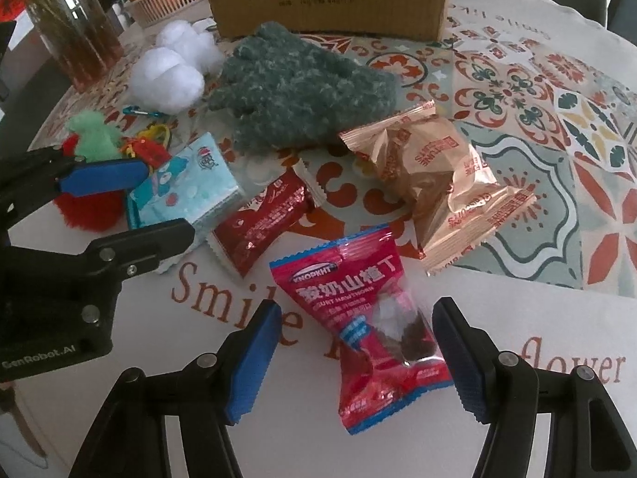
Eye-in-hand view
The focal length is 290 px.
Question: Taking max over x of the image's centre point and the white fluffy soft toy, which would be picked, the centre or the object?
Answer: The centre.

Question: With y pointing up, when moving the mouse from the red wrapper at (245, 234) to the white fluffy soft toy, is the vertical offset positive or negative?
Answer: Positive.

